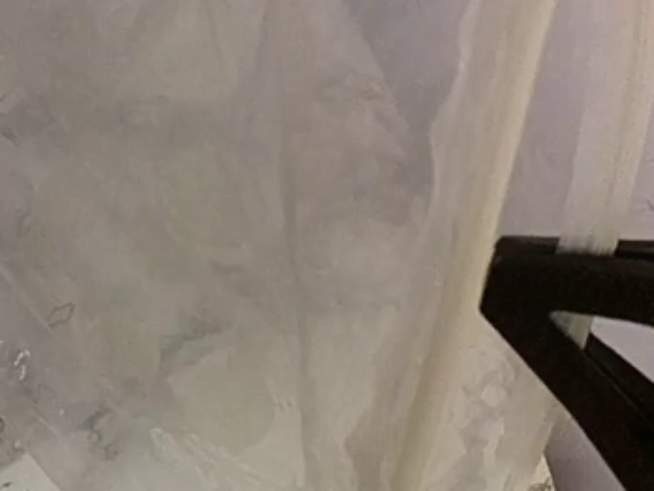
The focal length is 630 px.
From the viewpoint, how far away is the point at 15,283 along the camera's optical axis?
10.67 inches

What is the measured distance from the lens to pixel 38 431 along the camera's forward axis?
26.0 centimetres

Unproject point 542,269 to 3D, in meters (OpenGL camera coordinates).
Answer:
(0.044, -0.005, -0.126)

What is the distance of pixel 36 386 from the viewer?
0.266 m

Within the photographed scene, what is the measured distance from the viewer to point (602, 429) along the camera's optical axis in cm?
12.1

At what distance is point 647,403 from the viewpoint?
4.63 inches

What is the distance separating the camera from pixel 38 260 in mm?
269

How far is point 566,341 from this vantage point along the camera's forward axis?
0.128 metres

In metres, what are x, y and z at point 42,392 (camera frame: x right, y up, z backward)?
(-0.131, -0.068, -0.267)

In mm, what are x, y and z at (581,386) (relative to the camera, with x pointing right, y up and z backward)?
(54, -29, -125)

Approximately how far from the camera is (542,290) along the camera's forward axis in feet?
0.415

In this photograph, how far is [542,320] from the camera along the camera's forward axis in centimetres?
13.0
